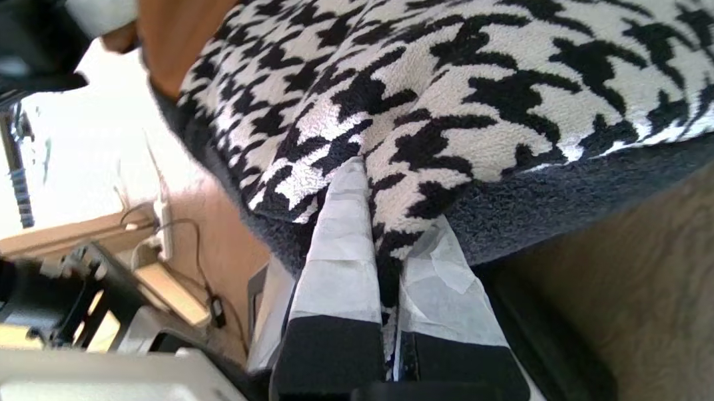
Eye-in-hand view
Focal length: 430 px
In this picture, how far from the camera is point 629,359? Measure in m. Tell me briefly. The camera sees point 629,359 at a depth of 0.565 meters.
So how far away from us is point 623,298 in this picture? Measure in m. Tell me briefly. The estimated depth of point 623,298 from the camera is 0.556 meters.
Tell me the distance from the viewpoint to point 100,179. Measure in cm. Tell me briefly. The depth of point 100,179 is 176.5 centimeters.
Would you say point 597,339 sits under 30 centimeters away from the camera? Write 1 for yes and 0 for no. 0
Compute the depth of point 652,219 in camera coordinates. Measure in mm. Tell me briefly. Along the camera's viewing axis, point 652,219 is 516 millimeters out.
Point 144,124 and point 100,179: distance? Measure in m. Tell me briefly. From point 144,124 to point 100,179 it is 0.559 meters.
